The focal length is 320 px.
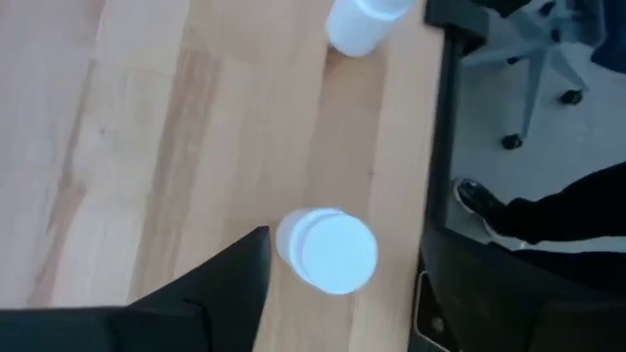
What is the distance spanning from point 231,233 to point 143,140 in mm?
78

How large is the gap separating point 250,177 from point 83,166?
96 millimetres

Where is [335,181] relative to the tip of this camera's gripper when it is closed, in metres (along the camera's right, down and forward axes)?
(0.004, -0.018, 0.111)

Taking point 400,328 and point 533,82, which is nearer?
point 400,328

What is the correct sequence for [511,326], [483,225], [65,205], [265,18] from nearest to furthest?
[511,326]
[65,205]
[265,18]
[483,225]

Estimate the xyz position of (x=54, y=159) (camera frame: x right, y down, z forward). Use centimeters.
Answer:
(-14.9, -1.1, 17.9)

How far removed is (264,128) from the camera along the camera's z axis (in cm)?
21.2

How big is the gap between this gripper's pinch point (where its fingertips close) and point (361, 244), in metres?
0.042

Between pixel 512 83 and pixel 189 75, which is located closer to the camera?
pixel 189 75

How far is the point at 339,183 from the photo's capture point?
0.726ft

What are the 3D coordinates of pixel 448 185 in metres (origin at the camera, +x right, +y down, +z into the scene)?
(0.102, 0.005, 0.243)

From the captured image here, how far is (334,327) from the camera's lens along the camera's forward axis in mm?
210

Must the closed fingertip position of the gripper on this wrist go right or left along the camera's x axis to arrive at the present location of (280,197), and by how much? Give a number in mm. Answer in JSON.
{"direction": "left", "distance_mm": 33}

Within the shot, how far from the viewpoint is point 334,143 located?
0.223 meters

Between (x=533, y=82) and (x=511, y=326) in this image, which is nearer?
(x=511, y=326)

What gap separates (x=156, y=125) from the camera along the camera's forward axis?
195 mm

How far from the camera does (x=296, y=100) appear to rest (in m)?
0.219

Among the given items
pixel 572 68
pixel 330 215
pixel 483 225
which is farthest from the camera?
pixel 572 68

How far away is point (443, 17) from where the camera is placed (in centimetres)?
25.1

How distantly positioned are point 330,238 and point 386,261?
0.095 m

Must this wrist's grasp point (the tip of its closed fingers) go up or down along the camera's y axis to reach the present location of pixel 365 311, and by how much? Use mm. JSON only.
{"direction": "down", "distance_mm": 72}

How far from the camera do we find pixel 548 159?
133.8 centimetres

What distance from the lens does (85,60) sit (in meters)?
0.188

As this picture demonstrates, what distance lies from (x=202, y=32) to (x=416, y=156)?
17.3 cm

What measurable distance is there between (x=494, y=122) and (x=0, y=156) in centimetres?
145.1

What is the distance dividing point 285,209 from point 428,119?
132mm

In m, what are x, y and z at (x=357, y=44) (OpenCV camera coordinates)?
(0.028, -0.090, 0.212)
